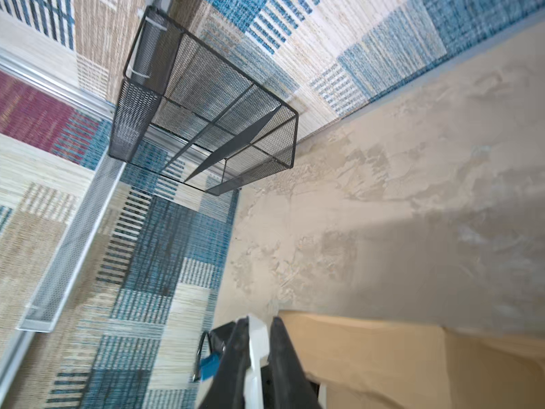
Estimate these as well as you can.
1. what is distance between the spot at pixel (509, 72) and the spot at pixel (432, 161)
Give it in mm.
123mm
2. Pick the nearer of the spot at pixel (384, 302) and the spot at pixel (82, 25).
the spot at pixel (384, 302)
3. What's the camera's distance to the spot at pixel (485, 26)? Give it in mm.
343mm
